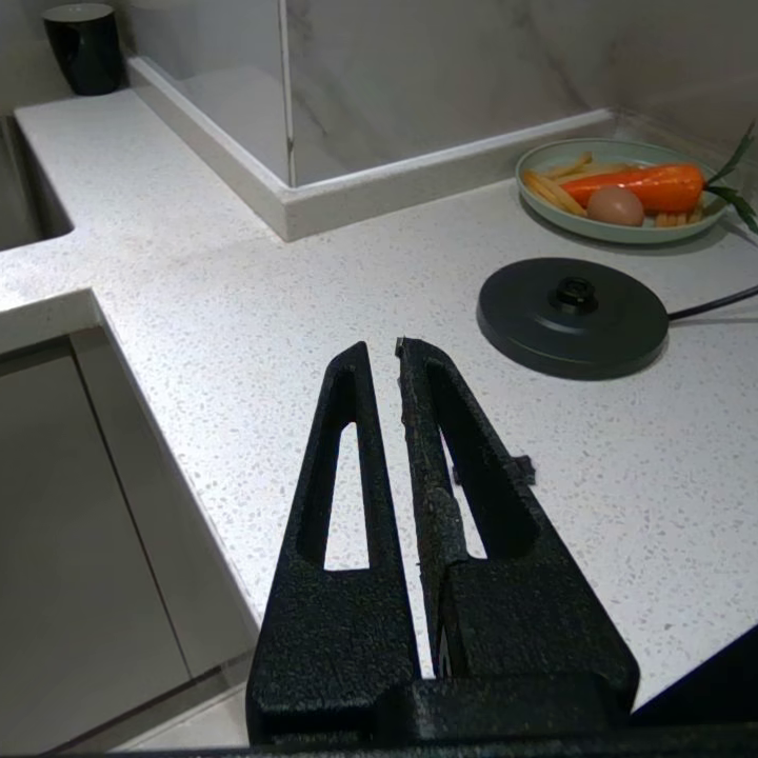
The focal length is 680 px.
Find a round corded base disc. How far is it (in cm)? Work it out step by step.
Pixel: (572, 317)
Endpoints: (477, 306), (668, 332)
Apparent span = sqrt((668 - 477)**2 + (332 - 306)**2) = 193 px
True span ~ 13.7 cm
Distance from the camera = focal length * true span / apparent span = 680 * 13.7 / 193 = 48.3 cm
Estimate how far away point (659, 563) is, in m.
0.361
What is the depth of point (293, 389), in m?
0.469
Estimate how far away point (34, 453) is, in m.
0.661
